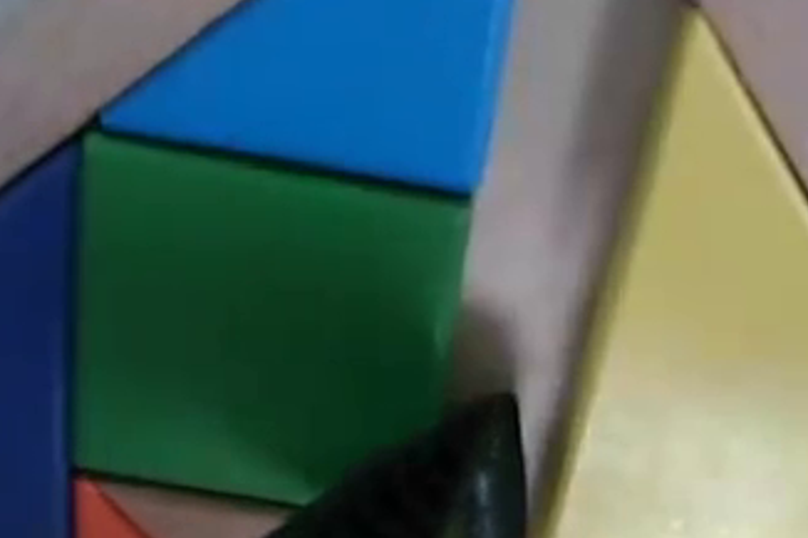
Question: To tow the green square further from the centre of the photo, which side of it should the rope be tied to, right or left?
[1] right [2] left
Answer: [2] left

Question: Does a rightward nudge carry the green square toward the centre or away from the centre of the image?
[1] toward the centre [2] away from the centre
Answer: [1] toward the centre

